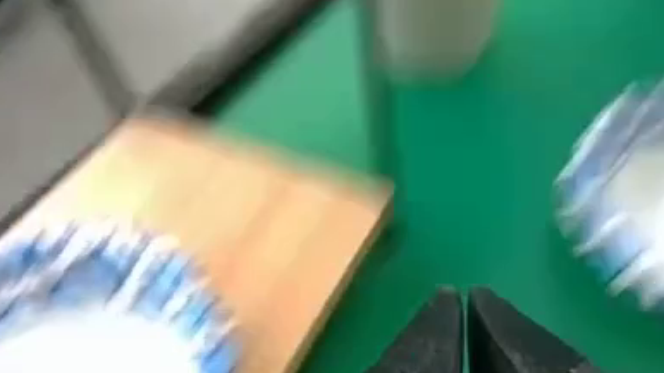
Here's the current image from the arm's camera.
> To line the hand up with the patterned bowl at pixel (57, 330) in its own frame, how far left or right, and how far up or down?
Left: 18.3 centimetres and down: 8.9 centimetres.
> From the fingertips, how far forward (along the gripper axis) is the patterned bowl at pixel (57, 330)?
13.5 centimetres.
